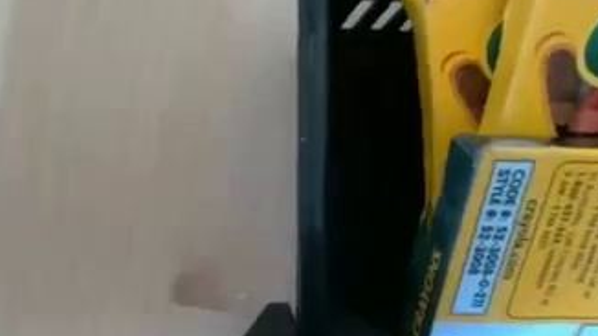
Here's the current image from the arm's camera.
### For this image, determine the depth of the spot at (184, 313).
5.6 in

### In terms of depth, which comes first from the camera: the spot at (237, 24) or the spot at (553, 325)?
the spot at (553, 325)

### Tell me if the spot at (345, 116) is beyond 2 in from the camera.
yep

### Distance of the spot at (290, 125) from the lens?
5.9 in

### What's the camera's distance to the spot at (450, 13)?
3.7 in

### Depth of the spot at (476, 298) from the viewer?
3.6 in

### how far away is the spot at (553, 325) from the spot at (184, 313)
3.3 in

